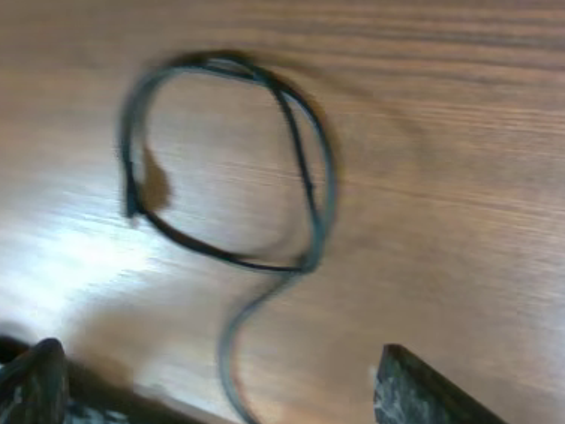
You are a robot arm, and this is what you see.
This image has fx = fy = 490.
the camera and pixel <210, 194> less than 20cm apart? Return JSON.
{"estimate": false}
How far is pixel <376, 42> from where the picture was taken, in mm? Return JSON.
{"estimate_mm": 281}
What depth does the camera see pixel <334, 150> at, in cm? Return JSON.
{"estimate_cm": 31.2}
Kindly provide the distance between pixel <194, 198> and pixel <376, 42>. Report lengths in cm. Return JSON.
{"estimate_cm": 17.1}
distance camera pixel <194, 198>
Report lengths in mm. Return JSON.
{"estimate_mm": 365}
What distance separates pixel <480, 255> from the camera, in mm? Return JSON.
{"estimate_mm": 301}
